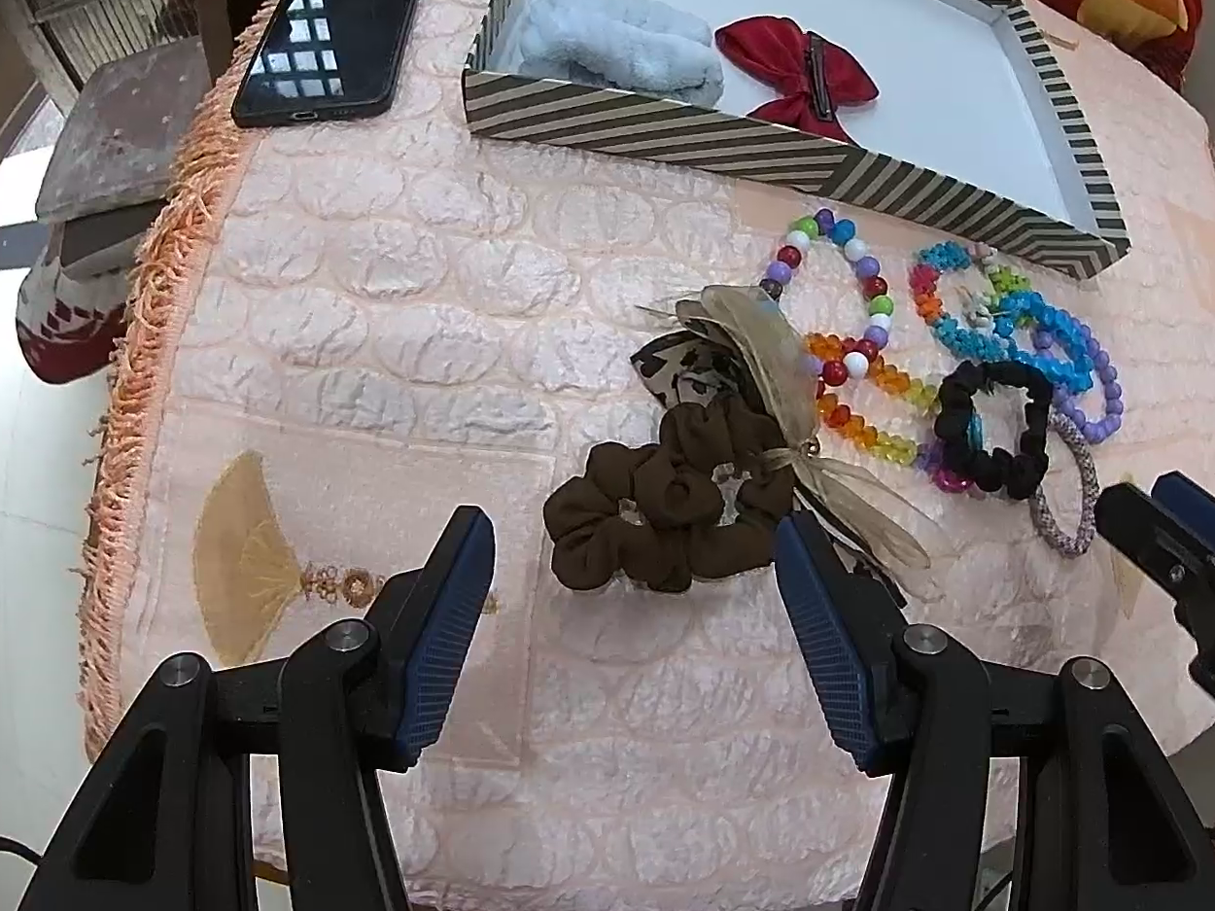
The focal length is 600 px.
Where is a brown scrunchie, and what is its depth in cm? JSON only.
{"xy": [679, 544], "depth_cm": 16.5}
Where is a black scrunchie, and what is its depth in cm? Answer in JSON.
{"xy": [992, 471], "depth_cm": 19.0}
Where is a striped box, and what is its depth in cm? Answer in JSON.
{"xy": [506, 106], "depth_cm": 19.9}
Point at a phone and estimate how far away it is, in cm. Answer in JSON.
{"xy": [329, 53], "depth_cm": 21.2}
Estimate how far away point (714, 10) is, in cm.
26.3
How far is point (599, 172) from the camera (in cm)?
22.0
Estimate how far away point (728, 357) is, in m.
0.19
